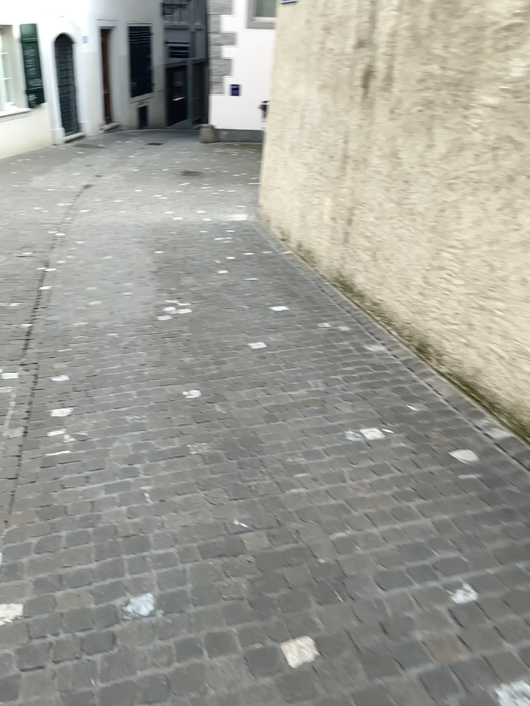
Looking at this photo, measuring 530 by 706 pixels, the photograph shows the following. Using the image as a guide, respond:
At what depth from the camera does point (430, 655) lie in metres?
1.86

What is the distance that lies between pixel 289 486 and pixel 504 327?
4.34 ft

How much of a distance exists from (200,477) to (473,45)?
259cm

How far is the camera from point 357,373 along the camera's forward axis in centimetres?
389

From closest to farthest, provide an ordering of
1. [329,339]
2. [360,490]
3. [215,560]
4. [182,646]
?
[182,646] → [215,560] → [360,490] → [329,339]

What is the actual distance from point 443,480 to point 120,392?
6.10 feet

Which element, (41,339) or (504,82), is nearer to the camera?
(504,82)

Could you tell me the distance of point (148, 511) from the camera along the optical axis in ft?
8.42

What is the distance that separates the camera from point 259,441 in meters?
3.12

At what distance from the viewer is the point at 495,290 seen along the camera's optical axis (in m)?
3.23

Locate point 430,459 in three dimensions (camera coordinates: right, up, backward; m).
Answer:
(0.74, -0.48, -2.93)

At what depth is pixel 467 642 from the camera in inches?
74.8

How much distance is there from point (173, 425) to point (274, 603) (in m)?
1.38

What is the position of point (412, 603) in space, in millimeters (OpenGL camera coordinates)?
(460, -784, -2056)

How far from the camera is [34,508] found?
2600mm

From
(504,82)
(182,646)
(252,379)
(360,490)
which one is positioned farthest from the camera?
(252,379)

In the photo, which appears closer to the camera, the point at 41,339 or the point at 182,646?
the point at 182,646

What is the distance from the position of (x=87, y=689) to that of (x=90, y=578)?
464 millimetres

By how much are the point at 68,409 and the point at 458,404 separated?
208cm

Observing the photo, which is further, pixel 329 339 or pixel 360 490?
pixel 329 339

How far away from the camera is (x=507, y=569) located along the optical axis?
2.21m

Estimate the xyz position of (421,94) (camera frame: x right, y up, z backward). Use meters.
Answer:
(0.96, 1.59, -4.01)

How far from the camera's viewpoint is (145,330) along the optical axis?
4.65m
